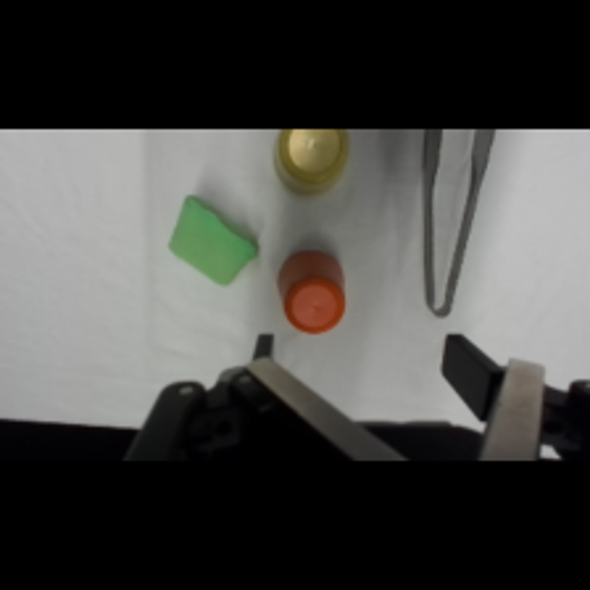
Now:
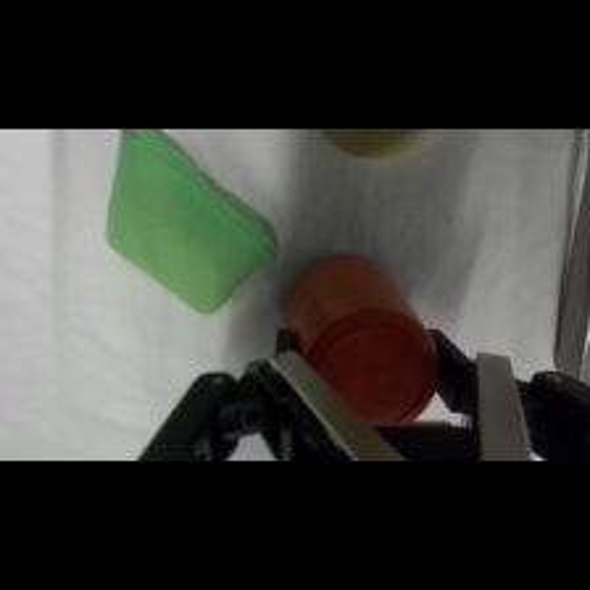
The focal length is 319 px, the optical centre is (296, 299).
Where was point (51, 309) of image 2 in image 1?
[137, 287]
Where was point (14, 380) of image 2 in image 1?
[118, 329]
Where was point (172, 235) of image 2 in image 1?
[206, 246]
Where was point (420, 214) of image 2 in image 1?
[339, 224]
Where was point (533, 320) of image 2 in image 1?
[411, 280]
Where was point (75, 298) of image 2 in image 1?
[150, 281]
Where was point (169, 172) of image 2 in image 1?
[206, 221]
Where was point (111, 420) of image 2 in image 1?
[173, 350]
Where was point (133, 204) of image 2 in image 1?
[187, 232]
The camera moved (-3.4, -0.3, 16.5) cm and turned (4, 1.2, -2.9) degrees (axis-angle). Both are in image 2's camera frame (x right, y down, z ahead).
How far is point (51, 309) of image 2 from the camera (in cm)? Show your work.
Same point in image 1: (137, 287)
Lens distortion: small
Corrected for the turn = (137, 287) rotated by (-4, -1.2, 2.9) degrees = (129, 301)
Shift in x = 129 - 51 = 78 px
Pixels from centre = 129 - 296 = -167 px
Depth = (focal length · move right - pixels from centre · move ahead) / shift = (319 · (-3.4) - (-167) · 16.5) / 78 = (-1084.6 - (-2755.5)) / 78 = 1670.9 / 78 = 21.4 cm
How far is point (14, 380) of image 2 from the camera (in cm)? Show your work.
Same point in image 1: (118, 329)
Lens distortion: small
Corrected for the turn = (118, 329) rotated by (-4, -1.2, 2.9) degrees = (106, 343)
Shift in x = 106 - 14 = 92 px
Pixels from centre = 106 - 296 = -190 px
Depth = (focal length · move right - pixels from centre · move ahead) / shift = (319 · (-3.4) - (-190) · 16.5) / 92 = (-1084.6 - (-3135)) / 92 = 2050.4 / 92 = 22.3 cm
